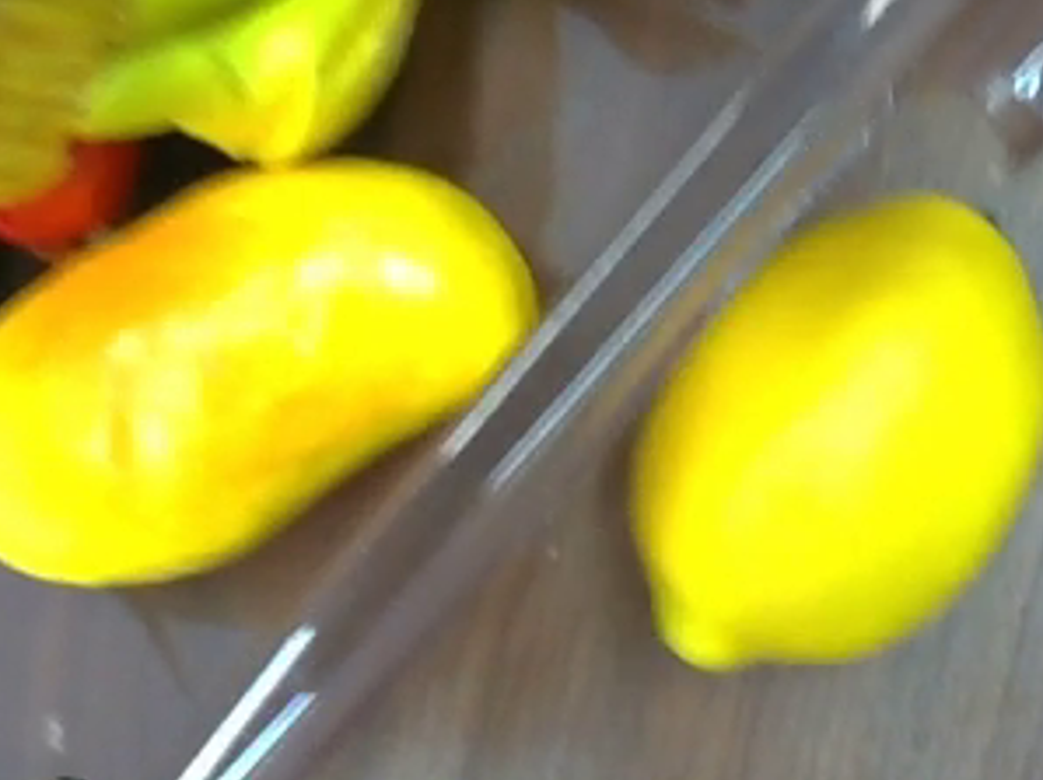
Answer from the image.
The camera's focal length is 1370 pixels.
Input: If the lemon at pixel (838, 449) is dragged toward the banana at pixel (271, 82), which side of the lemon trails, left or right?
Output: Right
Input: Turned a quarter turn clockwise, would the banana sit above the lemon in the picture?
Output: Yes
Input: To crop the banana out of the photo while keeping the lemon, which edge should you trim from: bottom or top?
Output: Top
